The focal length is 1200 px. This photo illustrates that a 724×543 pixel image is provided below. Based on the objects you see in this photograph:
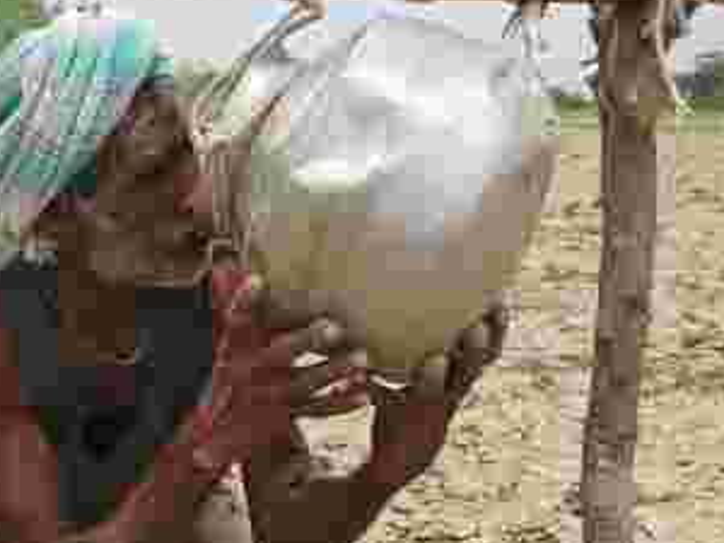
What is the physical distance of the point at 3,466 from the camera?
6.30 feet

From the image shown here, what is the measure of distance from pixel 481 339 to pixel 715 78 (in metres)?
45.1

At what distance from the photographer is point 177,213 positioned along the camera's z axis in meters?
1.86

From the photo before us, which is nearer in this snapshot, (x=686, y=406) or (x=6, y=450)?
(x=6, y=450)

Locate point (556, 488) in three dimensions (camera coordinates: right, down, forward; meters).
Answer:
(0.52, 0.60, 3.42)

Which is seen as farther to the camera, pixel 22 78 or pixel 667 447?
pixel 667 447

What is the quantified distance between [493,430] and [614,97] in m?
1.82

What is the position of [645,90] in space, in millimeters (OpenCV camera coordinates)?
(458, -296, 2157)

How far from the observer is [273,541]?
2.14m

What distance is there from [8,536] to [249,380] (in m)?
0.64

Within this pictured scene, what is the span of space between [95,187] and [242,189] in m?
0.32

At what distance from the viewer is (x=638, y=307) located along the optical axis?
7.36 ft

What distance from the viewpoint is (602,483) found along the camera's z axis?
228 cm

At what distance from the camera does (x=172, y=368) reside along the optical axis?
2143 mm

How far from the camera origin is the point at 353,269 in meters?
1.50

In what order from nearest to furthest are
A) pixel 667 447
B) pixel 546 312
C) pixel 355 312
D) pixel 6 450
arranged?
1. pixel 355 312
2. pixel 6 450
3. pixel 667 447
4. pixel 546 312

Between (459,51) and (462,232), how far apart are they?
0.24 metres

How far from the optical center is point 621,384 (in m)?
2.26

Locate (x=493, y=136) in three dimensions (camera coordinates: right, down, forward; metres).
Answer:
(0.15, -0.16, 1.53)

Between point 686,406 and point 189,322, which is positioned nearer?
point 189,322

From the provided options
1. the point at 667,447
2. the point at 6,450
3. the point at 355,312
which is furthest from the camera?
the point at 667,447

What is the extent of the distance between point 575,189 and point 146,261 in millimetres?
7886

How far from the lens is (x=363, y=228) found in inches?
58.3
